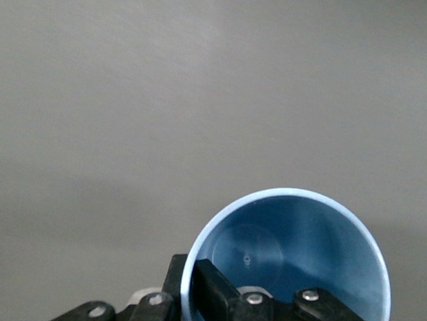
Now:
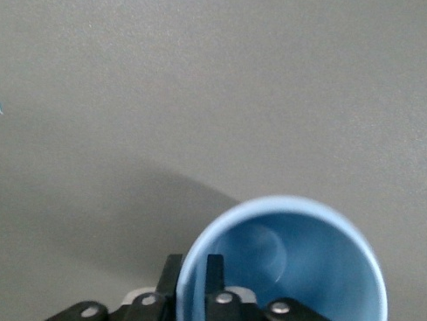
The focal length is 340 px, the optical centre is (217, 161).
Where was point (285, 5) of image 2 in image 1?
out of view
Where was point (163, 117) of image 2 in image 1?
[398, 194]
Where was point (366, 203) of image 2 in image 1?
out of view
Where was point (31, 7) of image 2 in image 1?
[310, 154]
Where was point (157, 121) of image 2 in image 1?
[394, 196]
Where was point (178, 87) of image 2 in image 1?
[403, 175]
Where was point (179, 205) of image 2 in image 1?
[417, 240]
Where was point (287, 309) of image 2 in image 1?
on the gripper
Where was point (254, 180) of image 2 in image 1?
out of view
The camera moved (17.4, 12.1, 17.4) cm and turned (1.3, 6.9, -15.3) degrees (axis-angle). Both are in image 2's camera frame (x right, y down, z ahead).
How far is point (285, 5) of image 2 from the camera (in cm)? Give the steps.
Match in image 1: out of view, so can't triangulate
Depth ≈ 21.9 cm
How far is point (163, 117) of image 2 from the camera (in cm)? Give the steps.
Match in image 1: (398, 194)
Lens distortion: small
With the camera's turn undone = (398, 194) rotated by (-1.3, -6.9, 15.3) degrees = (334, 239)
Disparity in x = 334 - 163 = 171 px
Pixels from centre = 334 - 217 = 117 px
Depth = (focal length * move right - pixels from centre * move ahead) / disparity = (340 * 17.4 - 117 * 17.4) / 171 = (5916 - 2035.8) / 171 = 3880.2 / 171 = 22.7 cm
